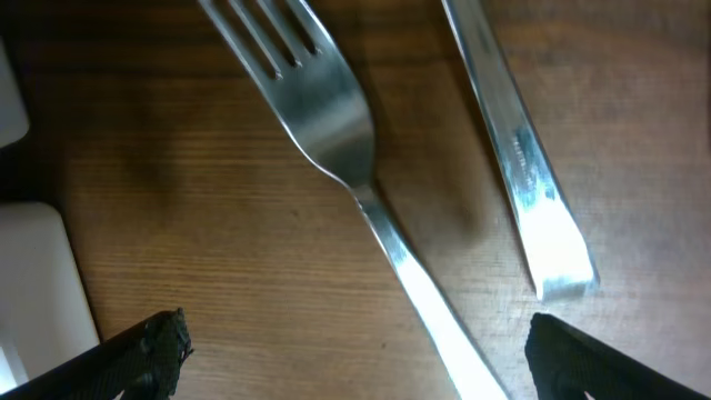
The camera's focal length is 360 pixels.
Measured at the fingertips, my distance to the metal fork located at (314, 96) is 6.9 cm.
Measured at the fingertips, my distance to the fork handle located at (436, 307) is 4.6 cm.
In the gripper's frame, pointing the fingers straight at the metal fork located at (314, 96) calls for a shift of 1.1 cm left and 5.4 cm up.
